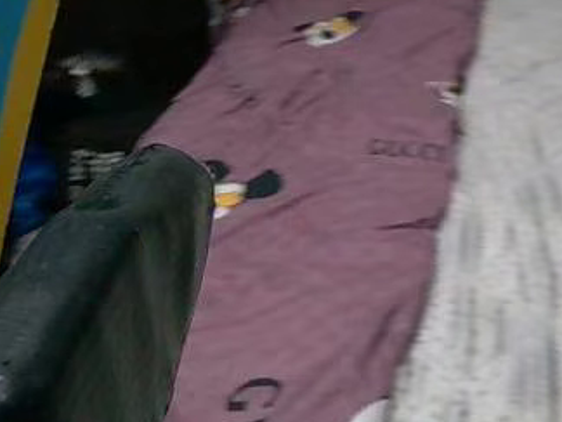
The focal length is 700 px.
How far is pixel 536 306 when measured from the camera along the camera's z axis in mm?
613

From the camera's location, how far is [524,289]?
0.634 meters

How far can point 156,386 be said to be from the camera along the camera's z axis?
8.4 cm

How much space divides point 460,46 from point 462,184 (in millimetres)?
347

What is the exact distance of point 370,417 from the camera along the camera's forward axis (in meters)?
0.535

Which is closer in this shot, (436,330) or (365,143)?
(436,330)

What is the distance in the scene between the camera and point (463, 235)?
71.6 cm

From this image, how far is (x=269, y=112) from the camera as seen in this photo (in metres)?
0.980

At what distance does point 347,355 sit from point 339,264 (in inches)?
4.87

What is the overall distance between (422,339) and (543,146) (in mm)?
341

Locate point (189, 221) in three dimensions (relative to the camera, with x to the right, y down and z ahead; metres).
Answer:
(-0.011, 0.001, 0.093)

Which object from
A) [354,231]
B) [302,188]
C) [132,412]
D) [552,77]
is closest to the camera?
[132,412]

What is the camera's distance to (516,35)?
3.633 feet

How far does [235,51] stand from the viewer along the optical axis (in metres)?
1.175

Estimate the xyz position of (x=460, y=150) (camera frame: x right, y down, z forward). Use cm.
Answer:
(22.0, -7.4, 84.6)

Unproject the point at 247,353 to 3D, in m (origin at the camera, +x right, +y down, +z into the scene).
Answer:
(-0.027, 0.121, 0.625)

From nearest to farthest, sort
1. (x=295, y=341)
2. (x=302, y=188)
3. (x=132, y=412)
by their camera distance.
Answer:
(x=132, y=412), (x=295, y=341), (x=302, y=188)

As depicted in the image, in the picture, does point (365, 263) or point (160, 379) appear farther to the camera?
point (365, 263)

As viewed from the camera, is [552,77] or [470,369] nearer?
[470,369]

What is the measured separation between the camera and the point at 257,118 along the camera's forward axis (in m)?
0.976

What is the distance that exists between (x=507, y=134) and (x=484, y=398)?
41.1cm

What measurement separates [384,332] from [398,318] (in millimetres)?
21

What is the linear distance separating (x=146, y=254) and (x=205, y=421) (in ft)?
1.711
